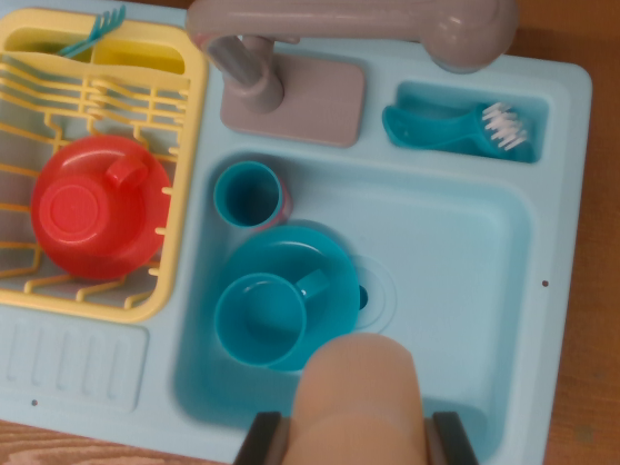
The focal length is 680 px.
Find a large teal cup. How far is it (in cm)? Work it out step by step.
Position in the image: (260, 317)
Edge pixels: (215, 322), (306, 317)
Size in the image = √((306 - 215)² + (322 - 317)²) = 91 px
Physical size ≈ 6.0 cm
Distance from the camera = focal length × physical size / size in the image = 680 × 6.0 / 91 = 44.8 cm
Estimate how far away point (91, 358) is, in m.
0.425
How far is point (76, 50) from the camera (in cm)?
40.9
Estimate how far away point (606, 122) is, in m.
0.510
